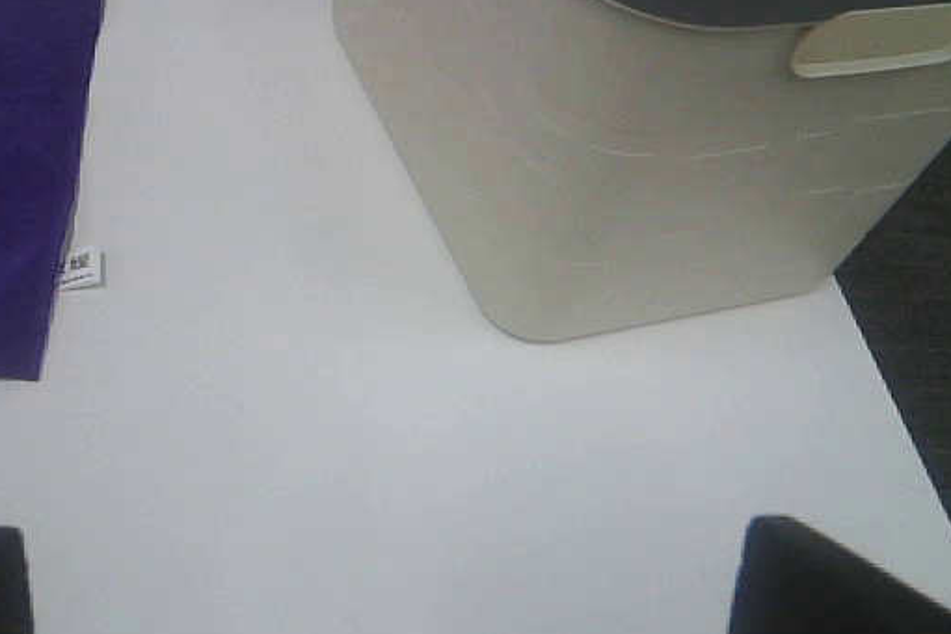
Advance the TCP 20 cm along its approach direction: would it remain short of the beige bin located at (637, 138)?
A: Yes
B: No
A
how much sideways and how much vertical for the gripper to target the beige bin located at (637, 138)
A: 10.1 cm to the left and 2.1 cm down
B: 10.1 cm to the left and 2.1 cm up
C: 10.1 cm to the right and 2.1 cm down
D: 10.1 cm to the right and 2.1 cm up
D
